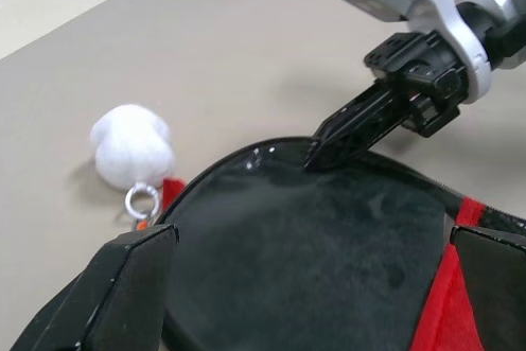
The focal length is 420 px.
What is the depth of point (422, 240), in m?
0.24
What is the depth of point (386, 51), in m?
0.26
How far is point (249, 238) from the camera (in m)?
0.24
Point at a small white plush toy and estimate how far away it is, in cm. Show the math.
Position in the image: (129, 138)
Edges: (125, 105), (138, 182)
Span in the image = √((138 − 125)² + (182 − 105)²) = 78 px
Actual span ≈ 5.4 cm
Distance = focal length × actual span ÷ span in the image = 420 × 5.4 ÷ 78 = 29.1 cm
